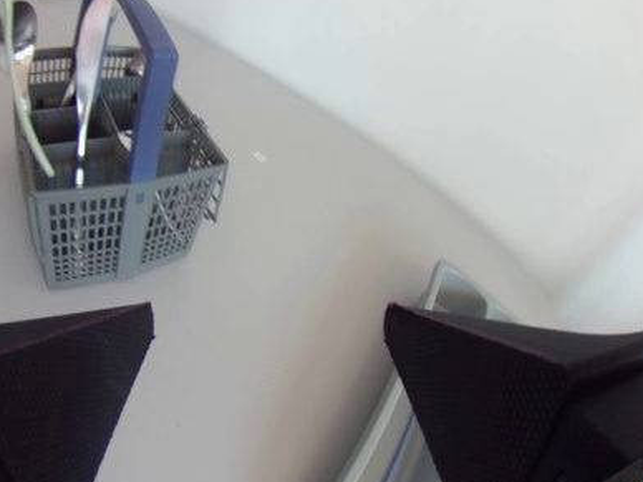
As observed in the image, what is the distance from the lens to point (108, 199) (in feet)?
0.703

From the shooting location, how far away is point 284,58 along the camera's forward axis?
70.9cm

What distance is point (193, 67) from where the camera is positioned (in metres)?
0.615

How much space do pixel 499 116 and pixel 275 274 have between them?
504 mm

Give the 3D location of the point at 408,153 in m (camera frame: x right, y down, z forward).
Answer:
(0.173, -0.169, 0.713)

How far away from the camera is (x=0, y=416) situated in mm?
33

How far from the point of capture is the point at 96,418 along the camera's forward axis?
0.062 m

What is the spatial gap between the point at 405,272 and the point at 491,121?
0.348 m

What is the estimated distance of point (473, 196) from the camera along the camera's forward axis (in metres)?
0.700

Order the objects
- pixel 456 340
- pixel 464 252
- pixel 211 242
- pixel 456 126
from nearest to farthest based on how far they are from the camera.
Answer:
pixel 456 340
pixel 211 242
pixel 464 252
pixel 456 126

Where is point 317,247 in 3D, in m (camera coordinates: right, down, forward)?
(-0.005, 0.008, 0.444)

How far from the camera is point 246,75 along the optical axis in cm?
68.6

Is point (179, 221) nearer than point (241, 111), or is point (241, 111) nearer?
point (179, 221)

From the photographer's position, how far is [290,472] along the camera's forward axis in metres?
0.257

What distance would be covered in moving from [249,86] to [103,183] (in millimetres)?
463

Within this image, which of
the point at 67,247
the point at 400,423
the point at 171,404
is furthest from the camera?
the point at 400,423

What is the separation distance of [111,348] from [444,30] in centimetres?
68.9

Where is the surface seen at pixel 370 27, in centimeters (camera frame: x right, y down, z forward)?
(10.1, -39.2, 61.5)

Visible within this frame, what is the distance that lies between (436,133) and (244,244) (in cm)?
45.9

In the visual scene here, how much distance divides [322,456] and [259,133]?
45.4cm

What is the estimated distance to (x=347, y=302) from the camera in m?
0.408

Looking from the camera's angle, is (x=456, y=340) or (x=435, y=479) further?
(x=435, y=479)
